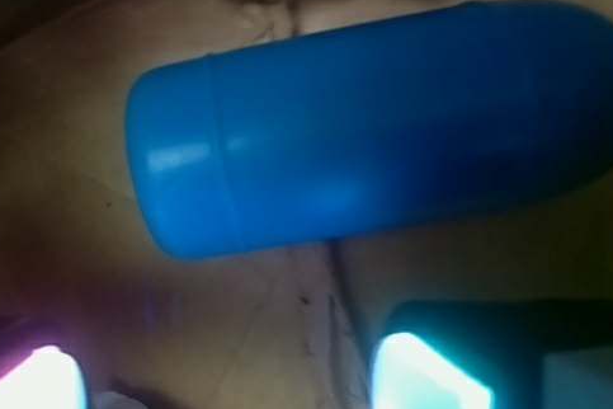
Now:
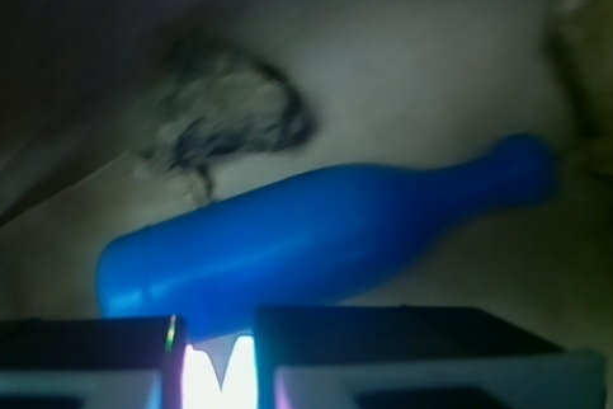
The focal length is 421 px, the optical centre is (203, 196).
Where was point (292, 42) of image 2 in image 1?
out of view
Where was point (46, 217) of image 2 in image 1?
[87, 42]
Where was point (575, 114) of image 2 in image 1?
out of view
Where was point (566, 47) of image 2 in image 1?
out of view
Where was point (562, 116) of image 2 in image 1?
out of view
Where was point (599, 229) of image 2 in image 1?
out of view
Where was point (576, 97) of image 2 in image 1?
out of view
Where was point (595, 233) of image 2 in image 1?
out of view
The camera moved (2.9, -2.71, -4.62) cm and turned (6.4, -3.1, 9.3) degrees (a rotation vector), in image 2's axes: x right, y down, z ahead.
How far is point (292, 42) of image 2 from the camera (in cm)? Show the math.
Match in image 1: out of view, so can't triangulate
Estimated depth ~ 10.9 cm
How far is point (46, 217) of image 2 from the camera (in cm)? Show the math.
Match in image 1: (87, 42)
Lens distortion: small
Corrected for the turn = (87, 42) rotated by (-6.4, 3.1, -9.3) degrees = (96, 113)
Disparity in y = 113 - 217 = -104 px
Pixels from centre = 113 - 196 = -83 px
Depth = (focal length * move down - pixels from centre * move ahead) / disparity = (421 * (-2.71) - (-83) * (-4.62)) / (-104) = (-1140.91 - 383.46) / (-104) = -1524.37 / (-104) = 14.7 cm
